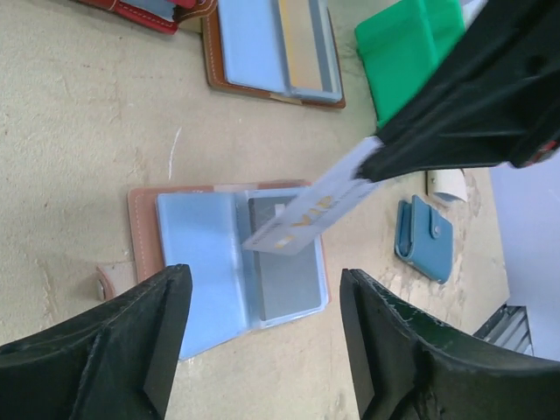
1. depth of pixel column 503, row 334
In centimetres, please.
Approximately 62.5 cm.
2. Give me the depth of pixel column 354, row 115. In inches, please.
Looks like 15.6 in.
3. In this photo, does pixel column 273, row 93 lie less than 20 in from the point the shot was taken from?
Yep.
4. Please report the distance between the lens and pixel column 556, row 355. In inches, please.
Somewhere near 26.9 in.
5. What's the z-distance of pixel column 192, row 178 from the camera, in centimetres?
25.1 cm from the camera.
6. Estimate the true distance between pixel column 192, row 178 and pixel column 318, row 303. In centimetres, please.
About 13.1 cm, straight-line.
